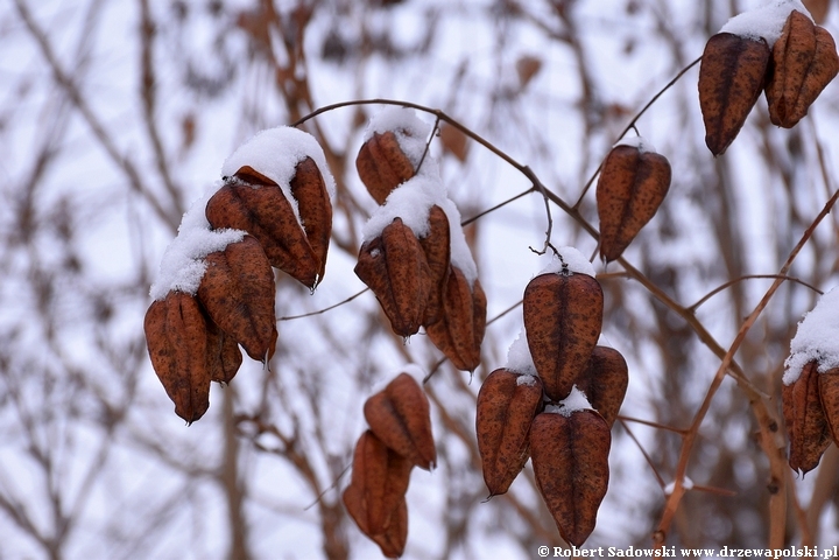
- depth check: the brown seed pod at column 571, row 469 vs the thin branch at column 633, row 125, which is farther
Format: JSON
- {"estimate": "thin branch"}
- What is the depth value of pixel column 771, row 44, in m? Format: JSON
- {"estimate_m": 0.467}
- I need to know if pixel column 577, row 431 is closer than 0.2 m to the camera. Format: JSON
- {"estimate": false}
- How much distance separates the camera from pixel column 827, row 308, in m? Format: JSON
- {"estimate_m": 0.441}
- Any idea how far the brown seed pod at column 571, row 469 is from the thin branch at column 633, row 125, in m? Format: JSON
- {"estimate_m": 0.163}
